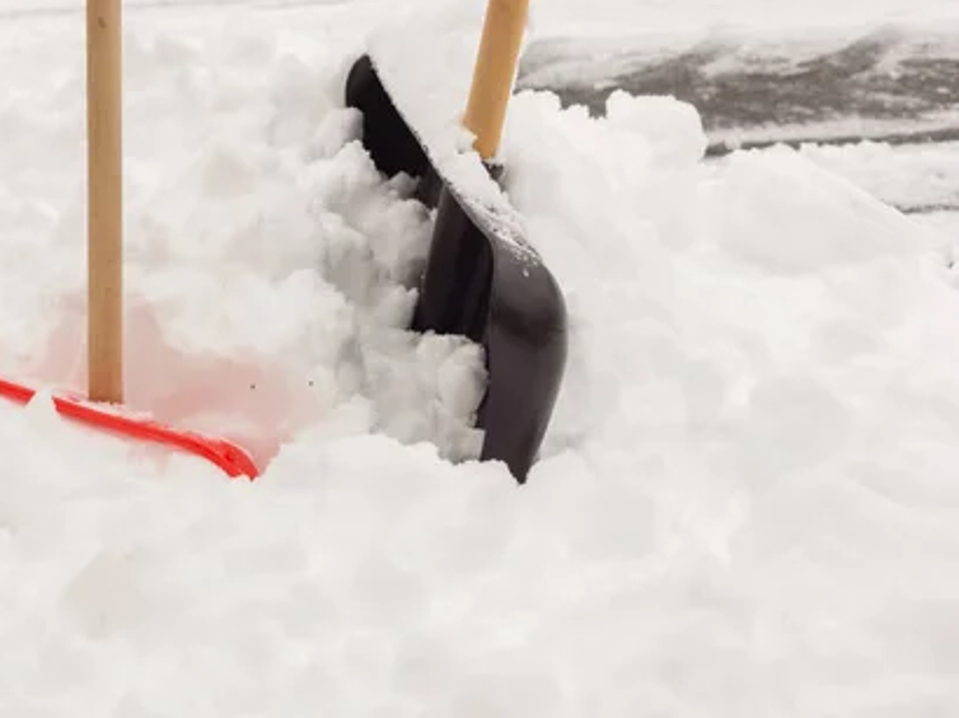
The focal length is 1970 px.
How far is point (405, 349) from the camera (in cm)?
191.8
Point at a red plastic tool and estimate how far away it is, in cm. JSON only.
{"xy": [108, 419], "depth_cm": 177.5}
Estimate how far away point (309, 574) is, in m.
1.648
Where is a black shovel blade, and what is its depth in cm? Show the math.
Position in the image: (478, 286)
Edge pixels: (366, 57), (539, 450)
Span in the image = sqrt((539 - 366)^2 + (450 - 57)^2) = 429 px
Real span: about 38.1 cm
Depth = focal length * real span / span in the image = 1970 * 38.1 / 429 = 175.0 cm
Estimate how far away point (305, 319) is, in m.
1.893
